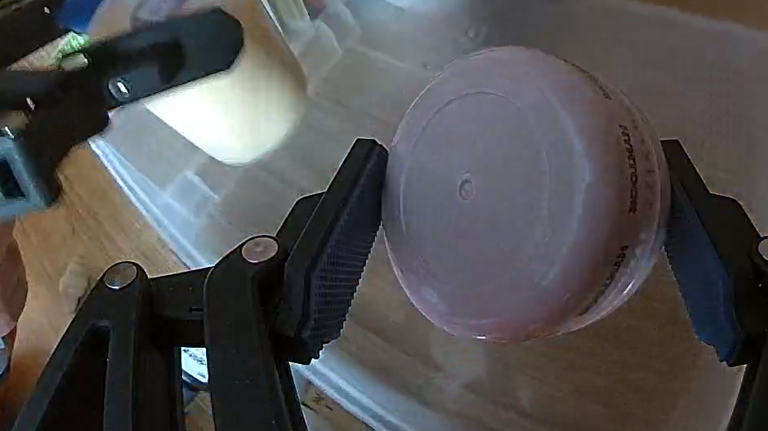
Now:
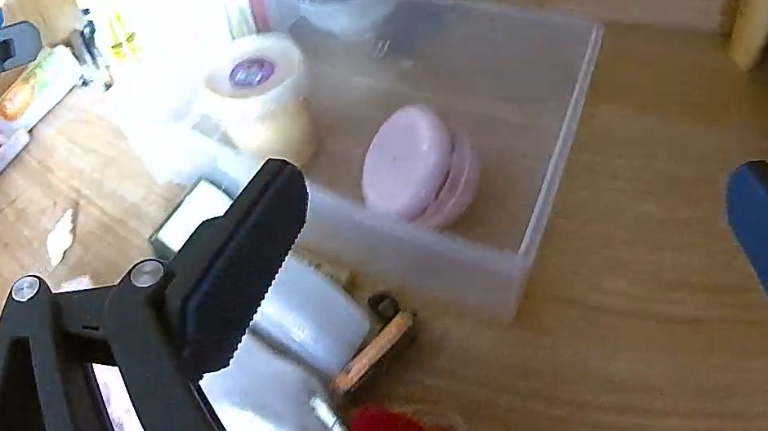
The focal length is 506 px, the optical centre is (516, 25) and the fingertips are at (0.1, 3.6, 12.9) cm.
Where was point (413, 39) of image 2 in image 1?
[528, 28]
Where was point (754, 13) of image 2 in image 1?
out of view
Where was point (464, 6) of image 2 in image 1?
[608, 0]
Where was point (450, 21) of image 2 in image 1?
[587, 15]
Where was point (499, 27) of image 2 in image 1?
[668, 38]
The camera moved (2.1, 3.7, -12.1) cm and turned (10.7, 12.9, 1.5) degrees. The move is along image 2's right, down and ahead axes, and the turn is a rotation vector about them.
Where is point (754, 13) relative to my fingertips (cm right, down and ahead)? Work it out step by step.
Match in image 1: out of view, so can't triangulate
Estimated depth ≈ 33.2 cm
Right of the camera ≈ 16.9 cm
Down from the camera ≈ -0.9 cm
From the fingertips = (right, down, depth) - fingertips = (16.9, -0.9, 33.2) - (0.1, 3.6, 12.9) = (16.8, -4.5, 20.3) cm
Would the fingertips close on that exact spot? no
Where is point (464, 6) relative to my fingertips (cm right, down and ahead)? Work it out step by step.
Match in image 1: (608, 0)
Lens distortion: small
Without the rotation = (608, 0) rotated by (-10.7, -12.9, -1.5) degrees = (494, 94)
Parallax in y = 94 - 6 = 88 px
Pixels from centre = 94 - 25 = 69 px
Depth = (focal length × move down - pixels from centre × move ahead) / parallax = (506 × 3.7 - 69 × (-12.1)) / 88 = (1872.2 - (-834.9)) / 88 = 2707.1 / 88 = 30.8 cm
Right of the camera = (x - centre x) × depth / focal length = (464 - 516) × 30.8 / 506 = -3.2 cm
Down from the camera = (y - centre y) × depth / focal length = (6 - 25) × 30.8 / 506 = -1.2 cm
From the fingertips = (right, down, depth) - fingertips = (-3.2, -1.2, 30.8) - (0.1, 3.6, 12.9) = (-3.3, -4.8, 17.9) cm
Would the fingertips close on that exact spot? no
